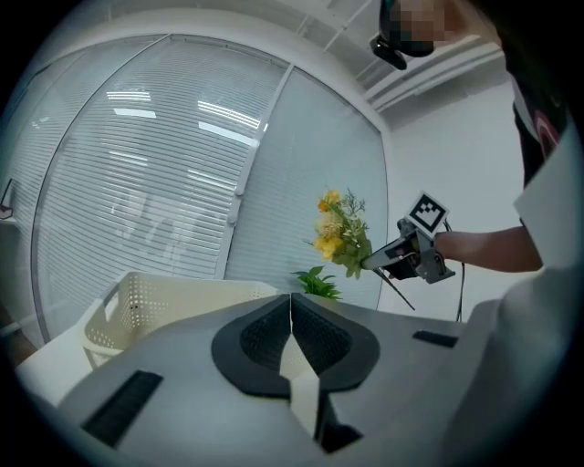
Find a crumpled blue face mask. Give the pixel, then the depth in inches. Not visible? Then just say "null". null
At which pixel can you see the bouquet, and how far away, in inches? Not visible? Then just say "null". (343, 236), 10.1 inches
